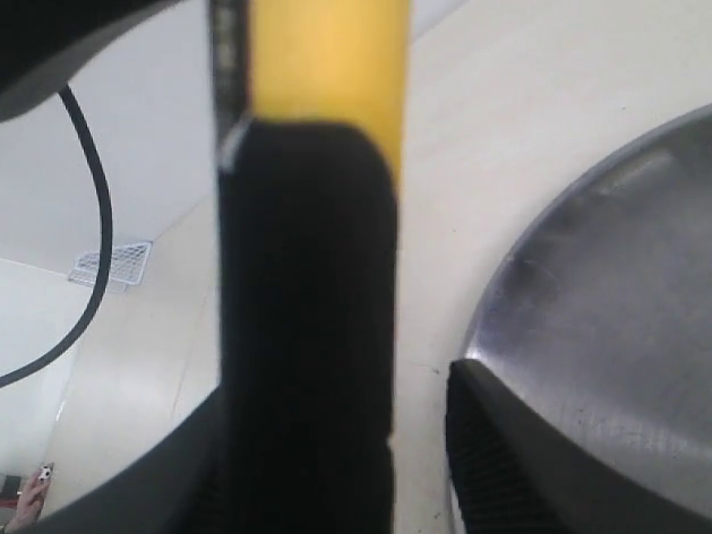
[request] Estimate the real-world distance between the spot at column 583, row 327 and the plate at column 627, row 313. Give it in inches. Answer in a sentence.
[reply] Measured point to point, the spot at column 583, row 327 and the plate at column 627, row 313 are 0.6 in apart.
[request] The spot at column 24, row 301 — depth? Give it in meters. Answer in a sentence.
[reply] Measured from the camera, the spot at column 24, row 301 is 1.798 m away.
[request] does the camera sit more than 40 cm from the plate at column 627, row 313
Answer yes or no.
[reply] No
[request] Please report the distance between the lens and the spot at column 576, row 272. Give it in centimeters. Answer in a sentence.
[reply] Measured from the camera, the spot at column 576, row 272 is 21.0 cm away.
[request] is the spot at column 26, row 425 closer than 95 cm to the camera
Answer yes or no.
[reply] No
